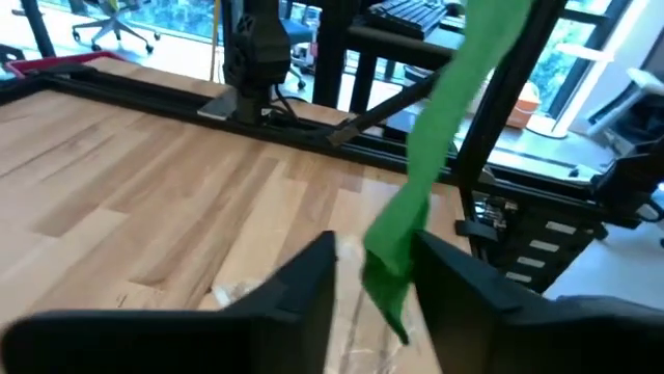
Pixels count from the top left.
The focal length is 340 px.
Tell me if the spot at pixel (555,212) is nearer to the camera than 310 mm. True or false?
false
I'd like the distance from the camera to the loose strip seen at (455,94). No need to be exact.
96 mm
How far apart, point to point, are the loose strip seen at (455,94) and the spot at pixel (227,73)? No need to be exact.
489 mm
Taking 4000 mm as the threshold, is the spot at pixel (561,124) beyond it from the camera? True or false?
false
